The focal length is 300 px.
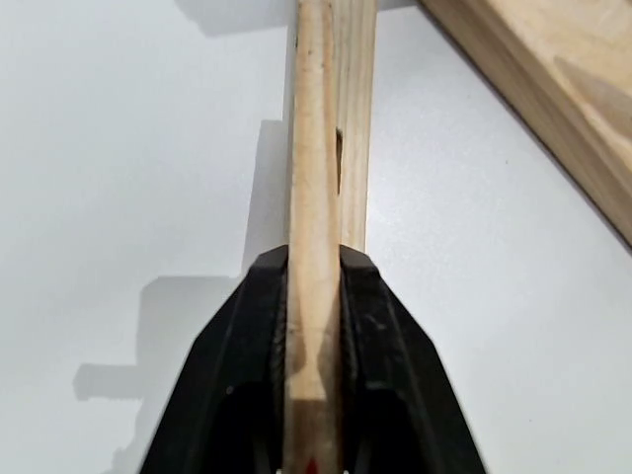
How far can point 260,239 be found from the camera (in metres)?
0.150

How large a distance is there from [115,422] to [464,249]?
190 mm

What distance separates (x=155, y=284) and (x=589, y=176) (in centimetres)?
22.3

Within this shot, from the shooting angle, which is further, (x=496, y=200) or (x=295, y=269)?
(x=496, y=200)

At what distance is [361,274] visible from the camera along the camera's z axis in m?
0.074

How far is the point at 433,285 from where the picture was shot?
0.493 feet

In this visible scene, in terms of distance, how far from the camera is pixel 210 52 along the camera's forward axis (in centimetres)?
15.3

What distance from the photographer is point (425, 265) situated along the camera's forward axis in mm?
151

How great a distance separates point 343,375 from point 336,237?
33mm

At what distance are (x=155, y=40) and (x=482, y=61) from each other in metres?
0.167

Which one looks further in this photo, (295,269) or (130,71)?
(130,71)

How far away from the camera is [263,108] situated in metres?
0.153

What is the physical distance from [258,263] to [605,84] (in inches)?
7.27

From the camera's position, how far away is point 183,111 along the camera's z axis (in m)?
0.151

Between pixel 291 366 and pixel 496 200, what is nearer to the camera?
pixel 291 366

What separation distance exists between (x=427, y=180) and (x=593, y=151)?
0.077 m

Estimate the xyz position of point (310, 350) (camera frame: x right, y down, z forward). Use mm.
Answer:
(-1, 23, 64)

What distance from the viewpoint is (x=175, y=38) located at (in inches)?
6.00

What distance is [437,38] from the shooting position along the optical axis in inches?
6.31

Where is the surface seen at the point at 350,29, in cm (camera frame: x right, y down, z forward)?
(1.6, -9.7, 13.5)

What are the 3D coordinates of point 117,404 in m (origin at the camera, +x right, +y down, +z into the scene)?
(-0.093, 0.076, 0.142)
